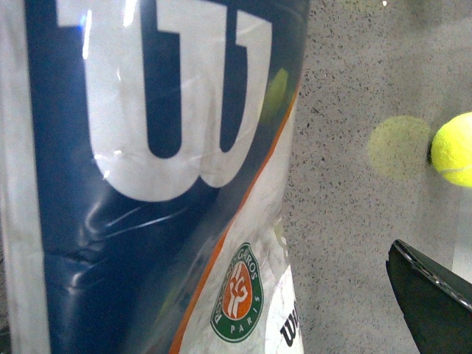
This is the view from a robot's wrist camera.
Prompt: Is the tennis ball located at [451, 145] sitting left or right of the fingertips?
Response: right

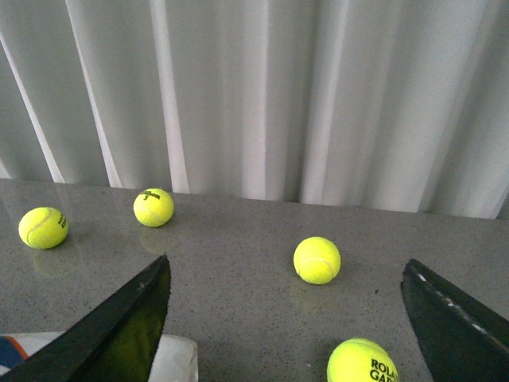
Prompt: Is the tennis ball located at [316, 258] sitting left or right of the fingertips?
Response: right

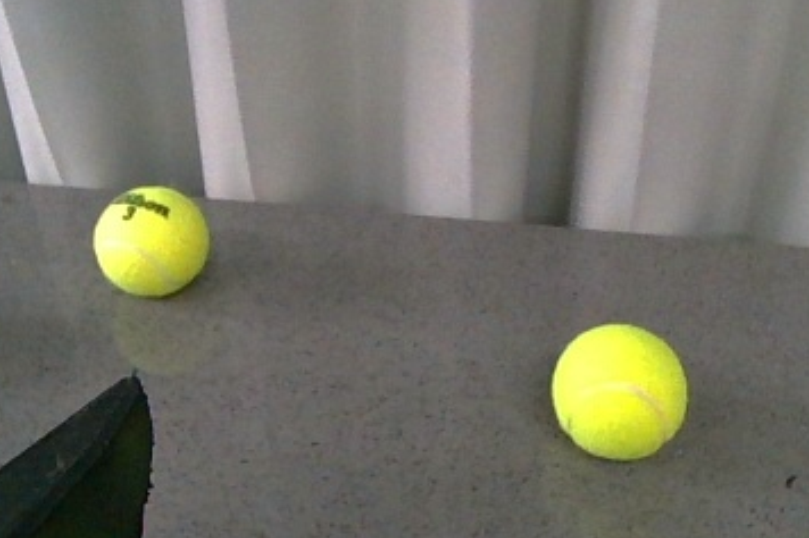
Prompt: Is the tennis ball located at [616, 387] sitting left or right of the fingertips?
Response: right

